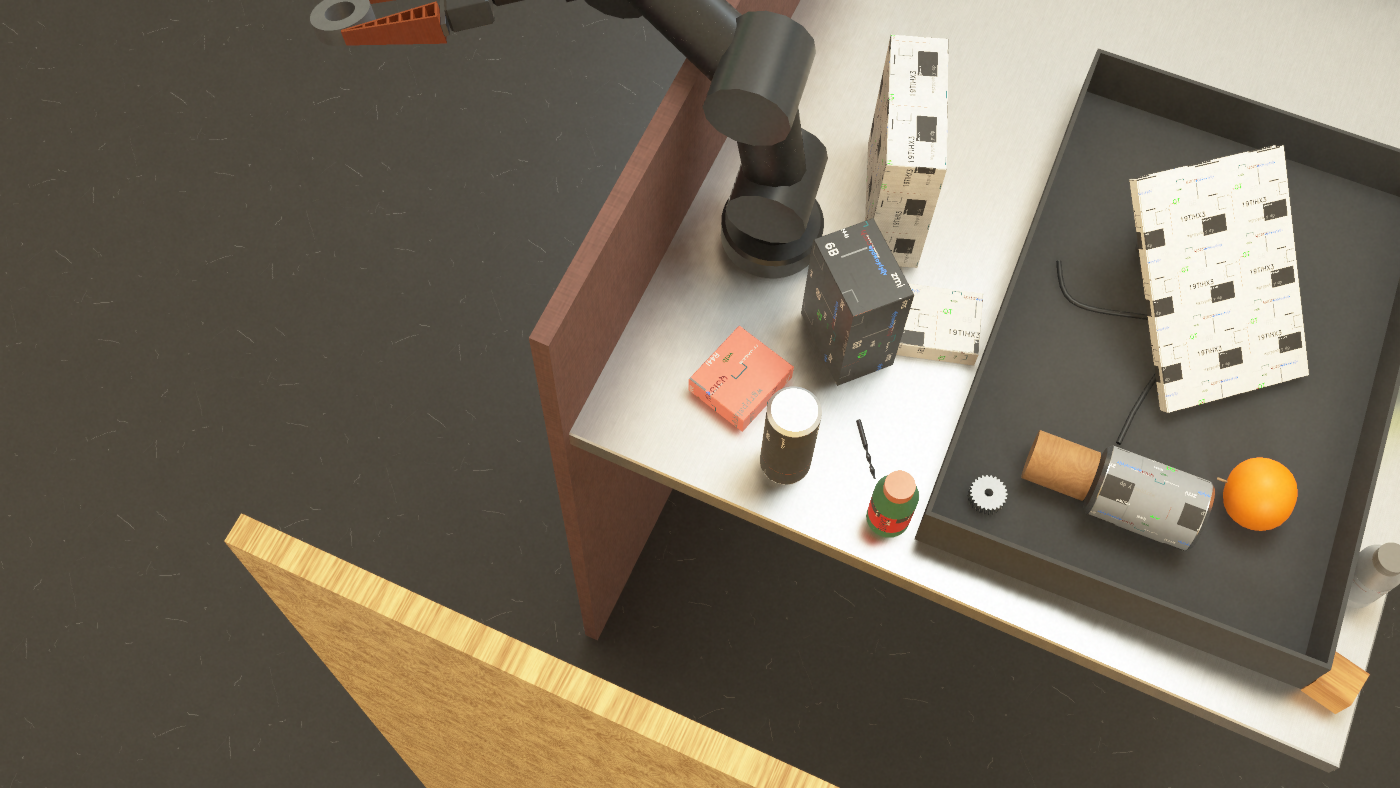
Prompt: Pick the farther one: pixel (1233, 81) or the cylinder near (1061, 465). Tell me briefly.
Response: As for pixel (1233, 81) and the cylinder near (1061, 465), the farther away is pixel (1233, 81).

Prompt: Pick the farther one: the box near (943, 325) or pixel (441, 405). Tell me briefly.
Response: As for the box near (943, 325) and pixel (441, 405), the farther away is pixel (441, 405).

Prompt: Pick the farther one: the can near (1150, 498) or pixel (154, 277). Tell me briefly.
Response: As for the can near (1150, 498) and pixel (154, 277), the farther away is pixel (154, 277).

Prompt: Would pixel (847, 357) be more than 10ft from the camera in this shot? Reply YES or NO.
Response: NO

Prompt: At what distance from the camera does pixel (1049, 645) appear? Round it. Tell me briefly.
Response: The depth of pixel (1049, 645) is 5ft.

